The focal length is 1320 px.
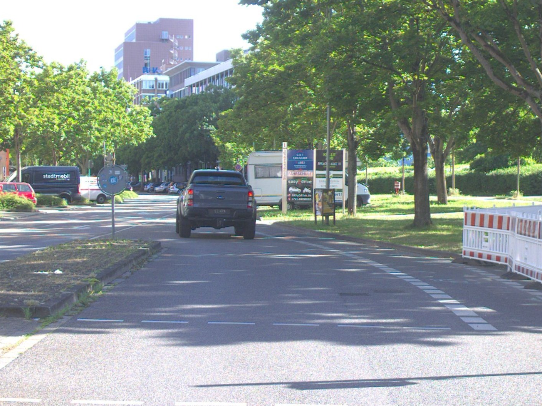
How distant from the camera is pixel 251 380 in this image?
9917 millimetres

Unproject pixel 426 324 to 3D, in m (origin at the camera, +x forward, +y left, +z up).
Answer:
(14.05, -1.66, -1.30)

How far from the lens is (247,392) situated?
9.51 metres

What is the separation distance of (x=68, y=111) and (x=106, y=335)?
65702mm

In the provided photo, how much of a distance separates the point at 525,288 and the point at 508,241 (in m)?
7.19

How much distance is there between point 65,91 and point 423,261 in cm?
5331

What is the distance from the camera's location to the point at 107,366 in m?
10.5

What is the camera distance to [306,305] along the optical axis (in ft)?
51.7

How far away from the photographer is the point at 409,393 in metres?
9.58

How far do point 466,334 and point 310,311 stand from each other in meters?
2.55

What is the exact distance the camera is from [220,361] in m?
10.9

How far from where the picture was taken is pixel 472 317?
1489 cm

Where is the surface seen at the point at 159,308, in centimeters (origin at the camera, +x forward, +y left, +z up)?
(1534, 129, -121)

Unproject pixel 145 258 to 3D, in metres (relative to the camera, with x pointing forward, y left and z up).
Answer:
(22.99, 2.18, -0.96)

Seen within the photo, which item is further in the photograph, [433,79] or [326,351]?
[433,79]

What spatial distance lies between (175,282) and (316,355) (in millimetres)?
7502

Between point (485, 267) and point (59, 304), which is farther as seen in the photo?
point (485, 267)

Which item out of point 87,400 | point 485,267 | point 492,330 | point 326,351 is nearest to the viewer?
point 87,400

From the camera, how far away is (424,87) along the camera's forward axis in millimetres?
38028

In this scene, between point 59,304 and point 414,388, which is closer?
point 414,388

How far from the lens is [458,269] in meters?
22.8

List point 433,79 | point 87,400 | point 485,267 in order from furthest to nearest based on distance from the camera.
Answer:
point 433,79 → point 485,267 → point 87,400

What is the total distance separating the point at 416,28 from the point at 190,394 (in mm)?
31302
